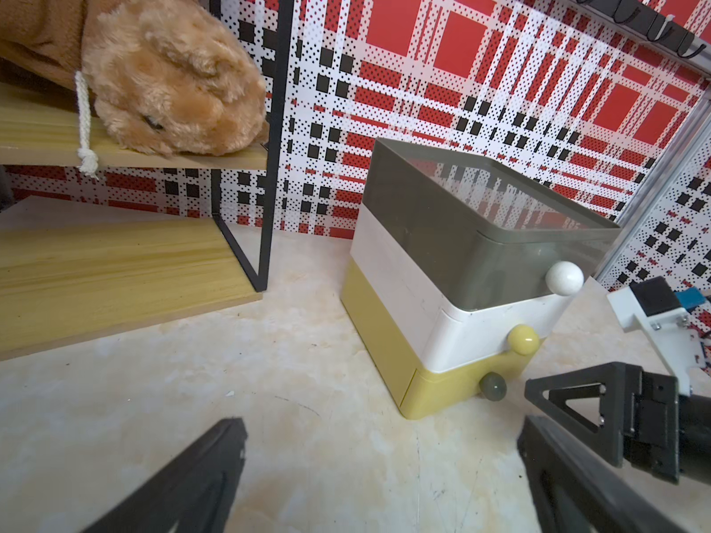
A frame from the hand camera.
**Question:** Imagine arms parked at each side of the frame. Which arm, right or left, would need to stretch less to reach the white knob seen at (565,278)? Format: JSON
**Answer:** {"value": "right"}

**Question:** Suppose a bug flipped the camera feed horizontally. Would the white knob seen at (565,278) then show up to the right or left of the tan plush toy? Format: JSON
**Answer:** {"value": "left"}

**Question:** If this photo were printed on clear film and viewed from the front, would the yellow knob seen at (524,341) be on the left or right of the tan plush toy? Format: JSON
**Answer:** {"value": "right"}

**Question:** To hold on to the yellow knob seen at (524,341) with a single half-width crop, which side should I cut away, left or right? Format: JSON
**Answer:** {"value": "left"}

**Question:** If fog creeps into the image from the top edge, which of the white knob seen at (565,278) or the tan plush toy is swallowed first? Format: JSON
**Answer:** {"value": "the tan plush toy"}

